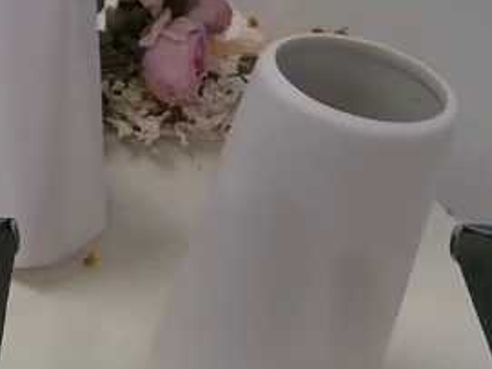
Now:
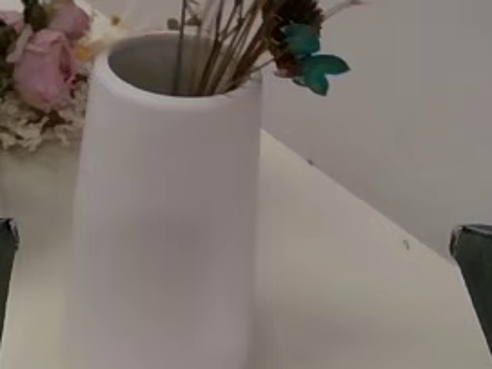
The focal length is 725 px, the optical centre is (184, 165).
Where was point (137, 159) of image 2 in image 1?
[290, 178]
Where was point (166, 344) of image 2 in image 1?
out of view
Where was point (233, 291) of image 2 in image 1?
[367, 354]
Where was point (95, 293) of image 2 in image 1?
[204, 323]
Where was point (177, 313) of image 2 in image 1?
[297, 367]
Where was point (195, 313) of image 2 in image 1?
out of view
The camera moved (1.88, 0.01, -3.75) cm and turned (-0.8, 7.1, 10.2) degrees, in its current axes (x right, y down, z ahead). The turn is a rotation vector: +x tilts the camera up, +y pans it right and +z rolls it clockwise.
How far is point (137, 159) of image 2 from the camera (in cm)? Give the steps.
Same point in image 1: (290, 178)
Lens distortion: small
Without the rotation = (290, 178) rotated by (0.8, -7.1, -10.2) degrees = (200, 157)
Disparity in x = 200 - 137 = 63 px
Pixels from centre = 200 - 184 = 16 px
Depth = (focal length * move right - pixels from centre * move ahead) / disparity = (725 * 1.88 - 16 * (-3.75)) / 63 = (1363 - (-60)) / 63 = 1423 / 63 = 22.6 cm
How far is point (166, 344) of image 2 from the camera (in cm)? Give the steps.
Same point in image 1: out of view, so can't triangulate
Depth: about 25.6 cm
